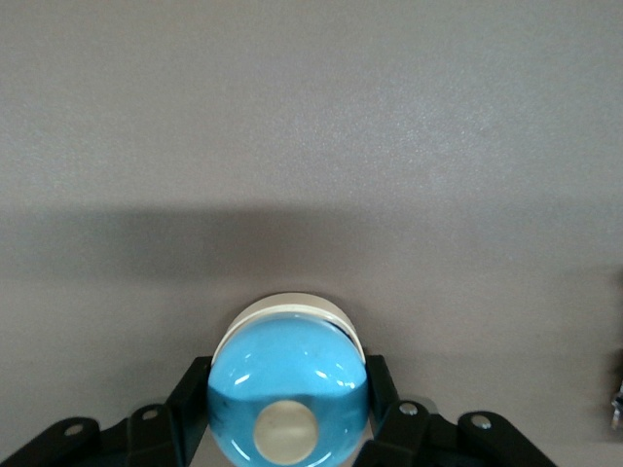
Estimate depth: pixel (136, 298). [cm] Roughly 15.3 centimetres.
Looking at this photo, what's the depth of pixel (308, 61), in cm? Roughly 14.1 centimetres.
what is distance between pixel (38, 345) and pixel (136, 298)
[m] Roughly 0.047 metres.
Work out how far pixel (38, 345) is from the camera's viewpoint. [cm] Roughly 15.6 centimetres.
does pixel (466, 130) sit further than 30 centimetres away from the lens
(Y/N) N.
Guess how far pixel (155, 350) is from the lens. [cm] Roughly 15.6 centimetres.
